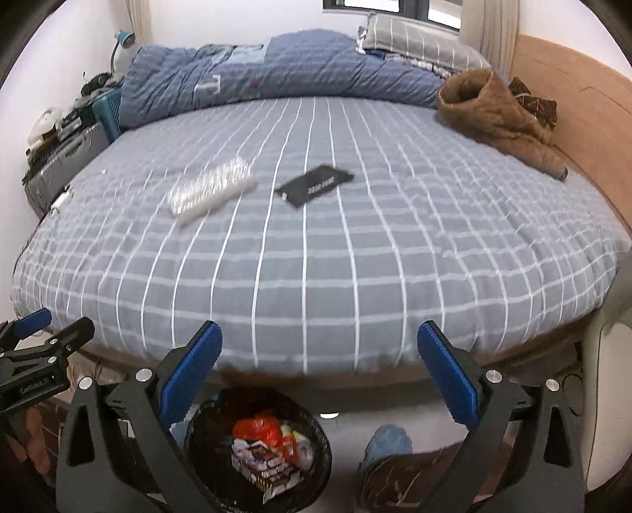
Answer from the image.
Any flat black packet in view? Answer yes or no. Answer: yes
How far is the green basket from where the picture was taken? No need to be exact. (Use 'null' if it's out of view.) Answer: null
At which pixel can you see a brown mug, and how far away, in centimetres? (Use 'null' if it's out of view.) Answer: null
Report the depth value at the round black bin located at x=205, y=446. No need to be exact. (Use 'null' if it's out of view.) Answer: about 35 cm
